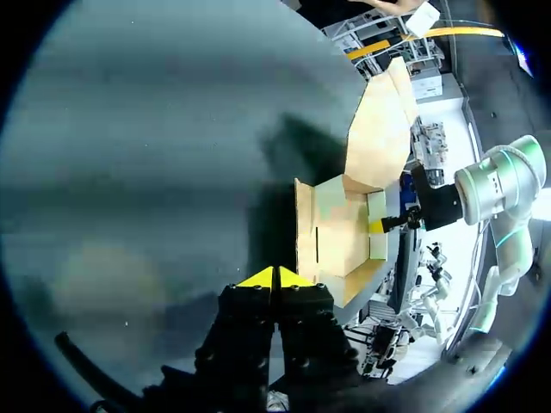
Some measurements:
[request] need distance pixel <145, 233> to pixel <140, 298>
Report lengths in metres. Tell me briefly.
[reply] Measured in 3D, the distance from pixel <145, 233> to pixel <140, 298> is 0.045 m.
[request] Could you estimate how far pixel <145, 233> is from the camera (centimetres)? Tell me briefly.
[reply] From the viewpoint of this photo, pixel <145, 233> is 9.2 cm away.
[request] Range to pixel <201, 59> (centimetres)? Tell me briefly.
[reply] From the lens, pixel <201, 59> is about 11.7 cm away.
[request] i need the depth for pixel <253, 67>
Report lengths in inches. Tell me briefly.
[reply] In this image, the depth of pixel <253, 67> is roughly 6.2 in.
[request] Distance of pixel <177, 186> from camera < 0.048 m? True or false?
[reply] false
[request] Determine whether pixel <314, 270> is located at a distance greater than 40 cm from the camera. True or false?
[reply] false
